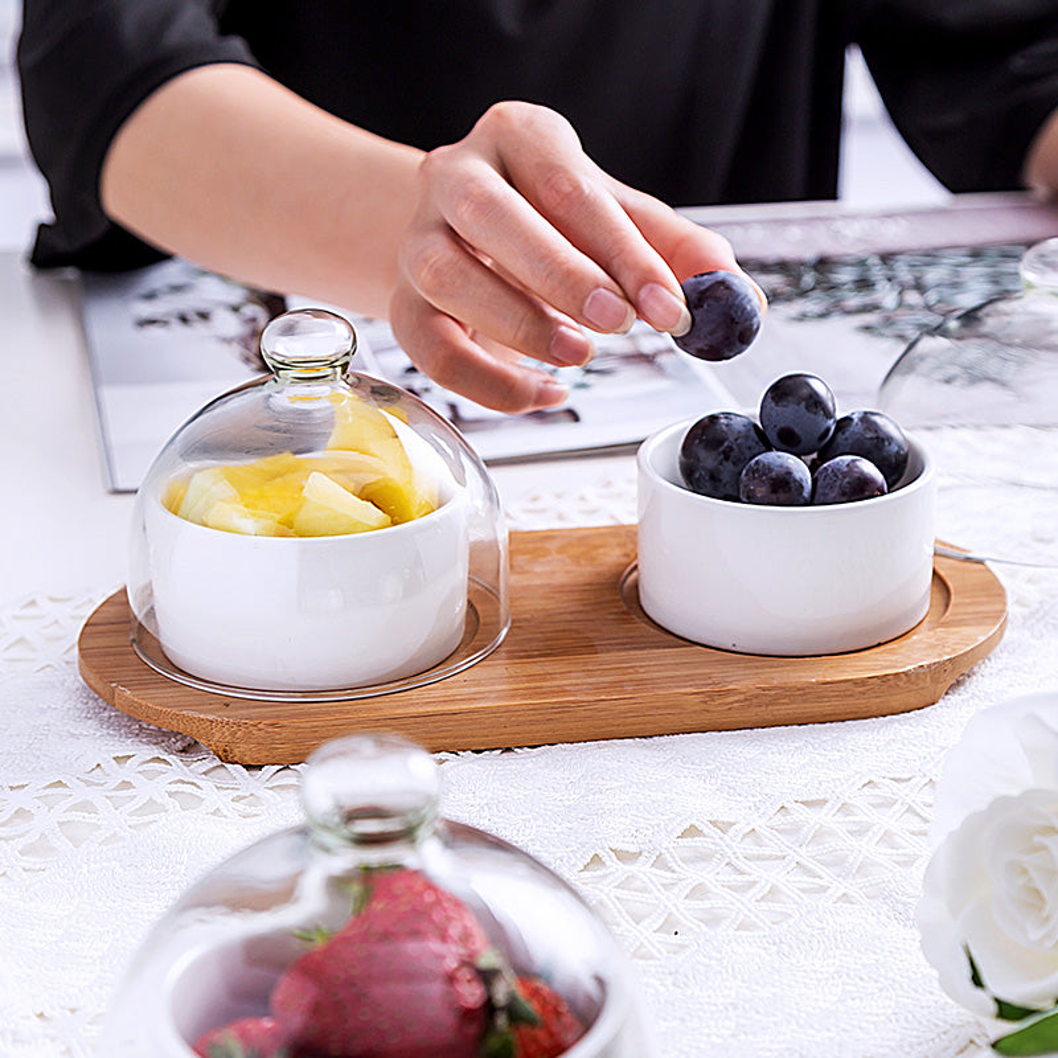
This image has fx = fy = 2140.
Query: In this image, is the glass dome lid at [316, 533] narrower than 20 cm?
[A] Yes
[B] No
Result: A
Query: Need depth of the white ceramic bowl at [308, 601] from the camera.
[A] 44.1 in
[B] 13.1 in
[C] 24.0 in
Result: C
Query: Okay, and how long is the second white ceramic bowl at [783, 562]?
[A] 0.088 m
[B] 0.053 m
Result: A
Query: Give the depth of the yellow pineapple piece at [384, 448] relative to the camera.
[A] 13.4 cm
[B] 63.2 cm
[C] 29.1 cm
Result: B
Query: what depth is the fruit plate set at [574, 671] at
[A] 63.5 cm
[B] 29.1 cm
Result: A
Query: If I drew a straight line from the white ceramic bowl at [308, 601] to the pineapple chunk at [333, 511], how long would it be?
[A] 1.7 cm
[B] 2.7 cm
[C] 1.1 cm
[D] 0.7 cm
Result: B
